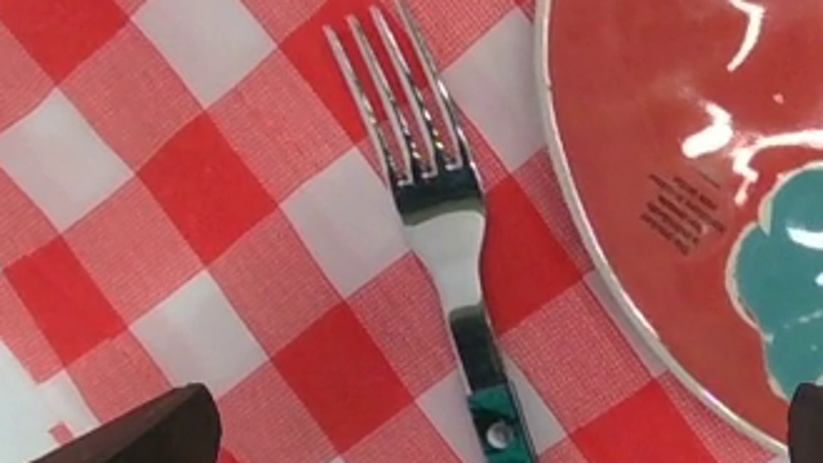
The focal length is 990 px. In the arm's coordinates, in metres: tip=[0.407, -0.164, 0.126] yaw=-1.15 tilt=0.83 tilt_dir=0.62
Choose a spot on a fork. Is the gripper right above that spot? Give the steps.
Fork: at (429, 161)
Where the gripper would land: (590, 333)
Gap right in the image ≈ -0.042 m
Gap up in the image ≈ 0.044 m
Image right, in the arm's axes = (cos(yaw), sin(yaw)) = (cos(-1.15), sin(-1.15)) = (0.408, -0.913)
Image up, in the arm's axes = (-sin(yaw), cos(yaw)) = (0.913, 0.408)
Move = gap right × image right + gap up × image up = -0.042 × (0.408, -0.913) + 0.044 × (0.913, 0.408) = (0.023, 0.056) m
New position = tip + move = (0.407, -0.164) + (0.023, 0.056) = (0.430, -0.108) m
Distance to move = √(0.023² + 0.056²) = 0.061 m
Lined up (within 0.02 m)? 0.061 ≥ 0.02, so no
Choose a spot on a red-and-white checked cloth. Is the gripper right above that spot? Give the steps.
Red-and-white checked cloth: at (83, 91)
Where the gripper would land: (590, 333)
Gap right in the image ≈ -0.139 m
Gap up in the image ≈ 0.064 m
Image right, in the arm's axes = (cos(yaw), sin(yaw)) = (cos(-1.15), sin(-1.15)) = (0.408, -0.913)
Image up, in the arm's axes = (-sin(yaw), cos(yaw)) = (0.913, 0.408)
Move = gap right × image right + gap up × image up = -0.139 × (0.408, -0.913) + 0.064 × (0.913, 0.408) = (0.002, 0.153) m
New position = tip + move = (0.407, -0.164) + (0.002, 0.153) = (0.409, -0.011) m
Distance to move = √(0.002² + 0.153²) = 0.153 m
Lined up (within 0.02 m)? 0.153 ≥ 0.02, so no
